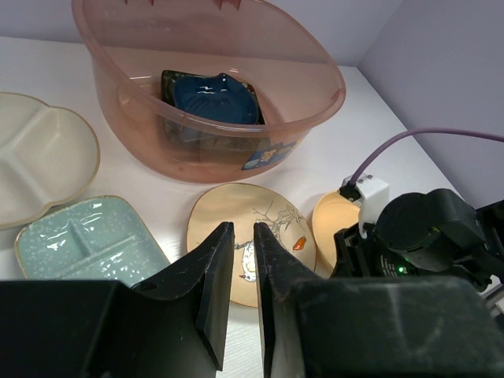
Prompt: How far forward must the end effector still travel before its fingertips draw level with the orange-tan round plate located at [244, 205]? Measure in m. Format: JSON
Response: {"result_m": 0.215}

